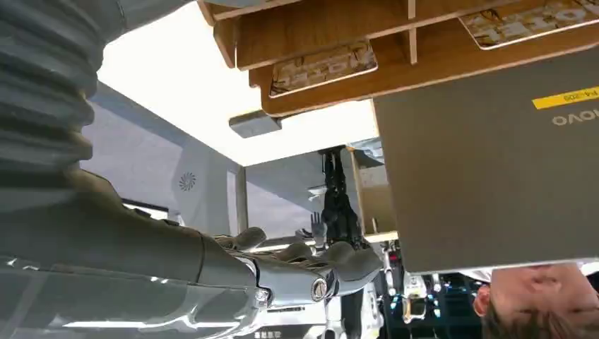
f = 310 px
- the card seen at (324,68) to the point at (439,126) straight line: 7.7in
